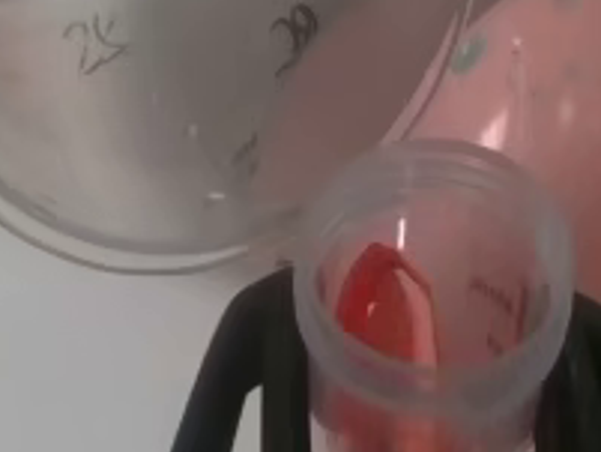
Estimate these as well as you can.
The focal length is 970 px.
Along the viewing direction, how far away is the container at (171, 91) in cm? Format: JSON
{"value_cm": 24.9}
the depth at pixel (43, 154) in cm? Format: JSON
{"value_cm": 23.8}
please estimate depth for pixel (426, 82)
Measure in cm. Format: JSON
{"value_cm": 19.0}
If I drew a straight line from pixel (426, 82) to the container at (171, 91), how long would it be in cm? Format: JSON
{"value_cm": 8.2}
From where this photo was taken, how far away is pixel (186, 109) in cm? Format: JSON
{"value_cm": 25.4}
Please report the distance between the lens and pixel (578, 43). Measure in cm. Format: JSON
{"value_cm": 28.3}
